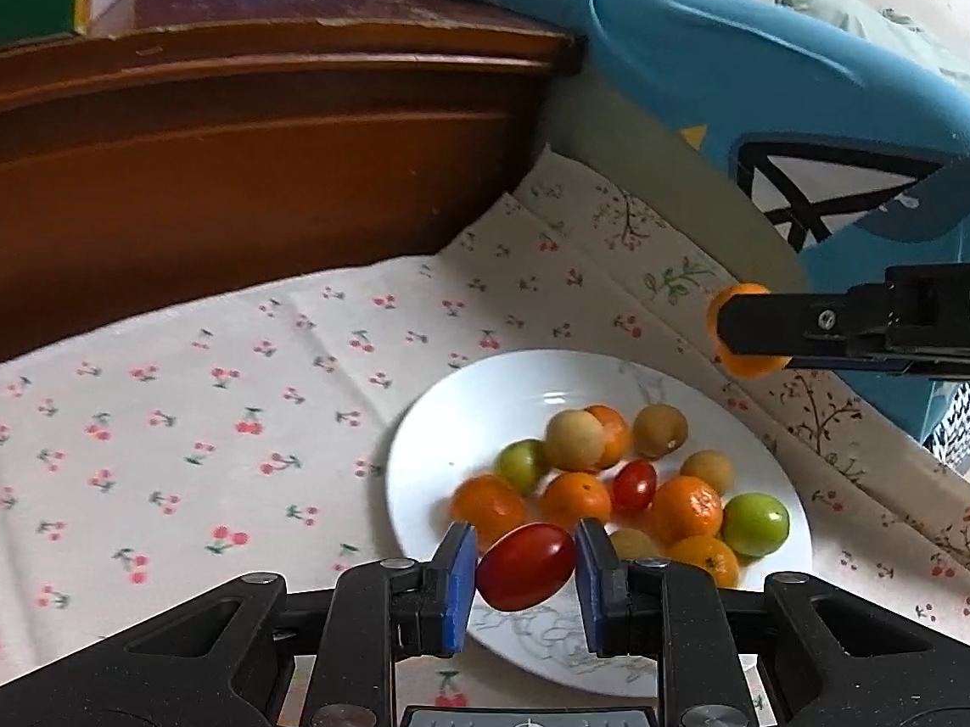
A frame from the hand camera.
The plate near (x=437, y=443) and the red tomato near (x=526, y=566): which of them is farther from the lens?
The plate.

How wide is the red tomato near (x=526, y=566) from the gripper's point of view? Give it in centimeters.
1.8 centimeters.

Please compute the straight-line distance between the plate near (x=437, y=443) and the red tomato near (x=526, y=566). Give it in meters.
0.154 meters.

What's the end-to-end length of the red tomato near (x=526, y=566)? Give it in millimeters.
26 millimeters.

